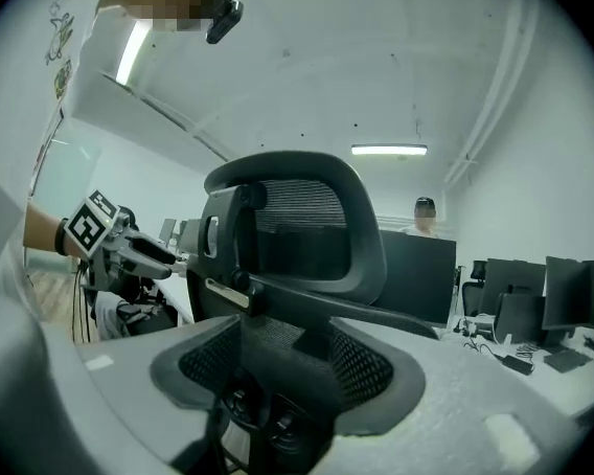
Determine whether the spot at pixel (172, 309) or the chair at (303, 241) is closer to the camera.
chair at (303, 241)

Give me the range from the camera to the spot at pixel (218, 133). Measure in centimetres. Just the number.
263.4

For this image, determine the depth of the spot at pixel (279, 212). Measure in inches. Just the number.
7.8

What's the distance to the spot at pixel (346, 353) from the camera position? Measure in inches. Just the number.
3.3

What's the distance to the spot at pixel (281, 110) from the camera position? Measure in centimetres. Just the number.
211.9

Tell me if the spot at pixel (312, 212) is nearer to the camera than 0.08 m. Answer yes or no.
no

